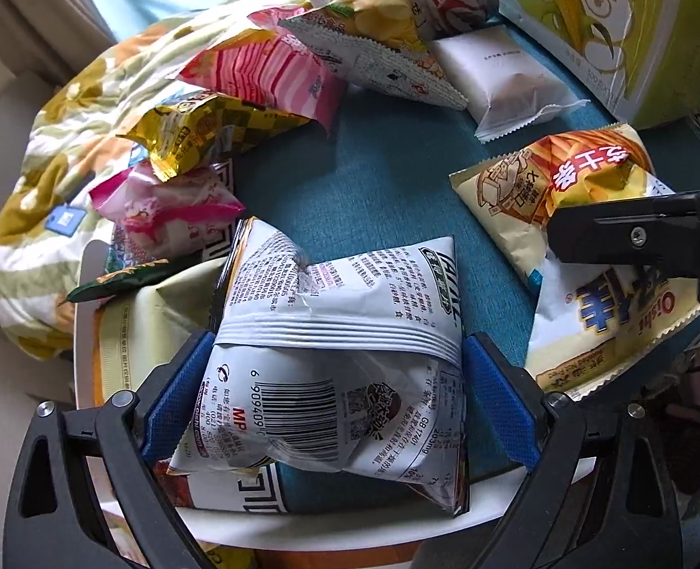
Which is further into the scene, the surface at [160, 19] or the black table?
not found

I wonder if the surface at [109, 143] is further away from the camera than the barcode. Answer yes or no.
yes

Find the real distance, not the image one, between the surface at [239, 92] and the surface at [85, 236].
approx. 24.9 in

